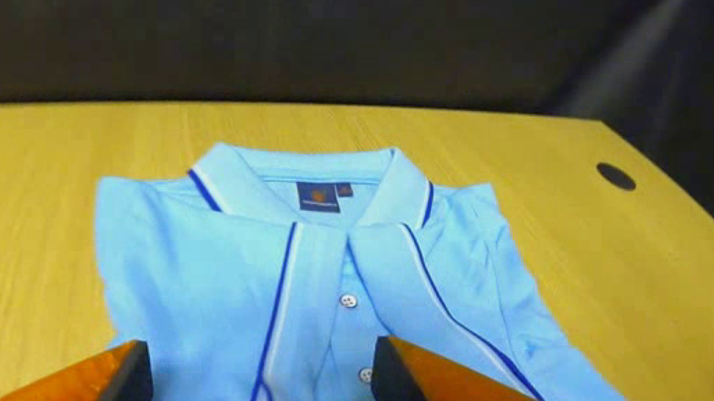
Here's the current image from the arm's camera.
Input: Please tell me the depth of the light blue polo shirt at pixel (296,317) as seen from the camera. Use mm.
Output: 197
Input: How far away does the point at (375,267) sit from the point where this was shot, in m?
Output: 0.230
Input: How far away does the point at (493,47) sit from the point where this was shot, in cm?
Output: 42.1
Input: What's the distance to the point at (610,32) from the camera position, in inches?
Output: 18.2
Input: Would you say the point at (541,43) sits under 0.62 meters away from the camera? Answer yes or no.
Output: yes
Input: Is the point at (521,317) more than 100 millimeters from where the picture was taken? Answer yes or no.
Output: yes
